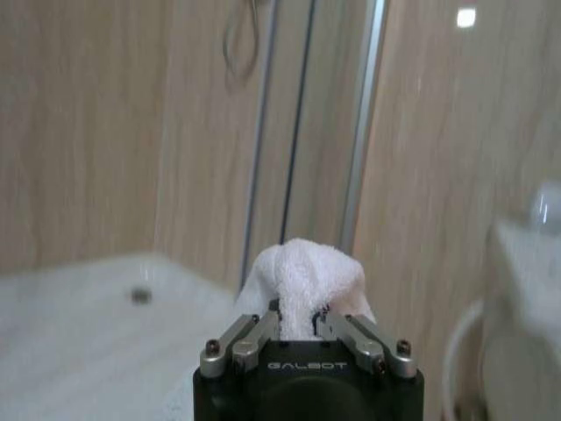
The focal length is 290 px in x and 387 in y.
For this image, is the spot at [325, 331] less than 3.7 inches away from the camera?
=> No
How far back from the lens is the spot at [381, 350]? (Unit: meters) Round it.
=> 0.13 meters
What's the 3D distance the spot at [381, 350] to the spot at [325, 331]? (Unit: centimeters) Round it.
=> 5 centimeters
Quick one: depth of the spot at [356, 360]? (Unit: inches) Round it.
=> 5 inches
